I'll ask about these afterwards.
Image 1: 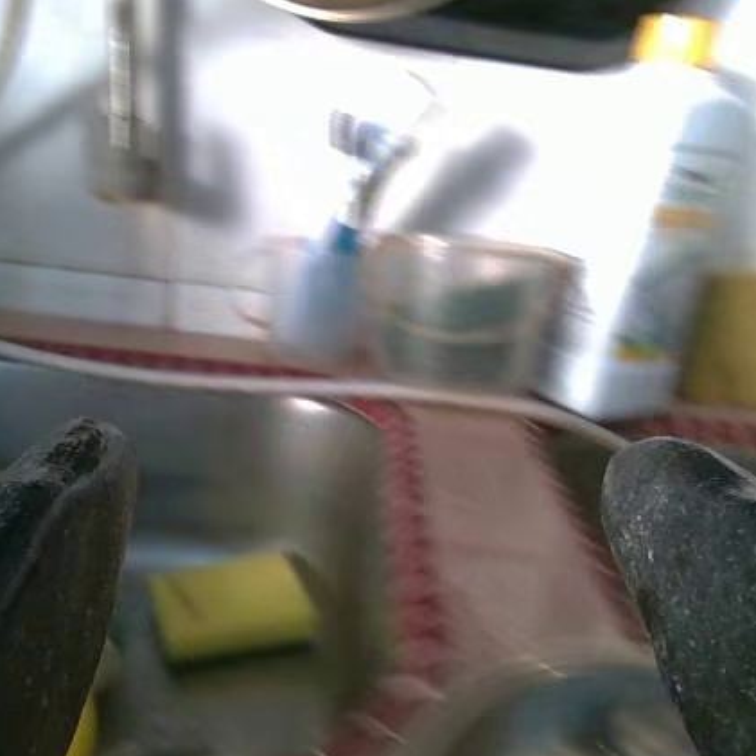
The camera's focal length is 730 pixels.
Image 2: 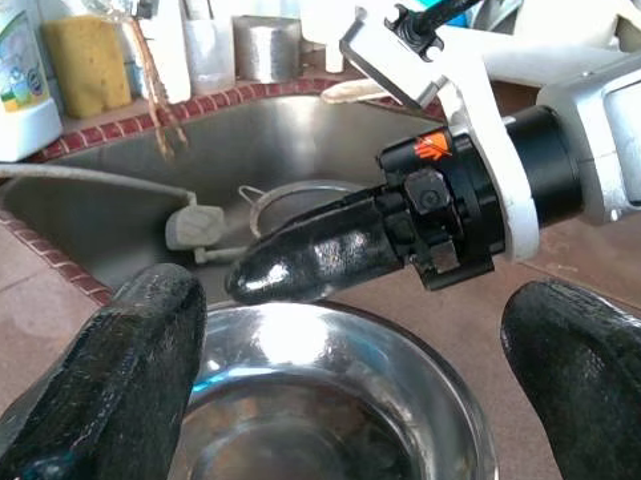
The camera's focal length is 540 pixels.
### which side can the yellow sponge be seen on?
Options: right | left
left

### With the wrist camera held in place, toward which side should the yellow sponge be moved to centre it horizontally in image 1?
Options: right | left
right

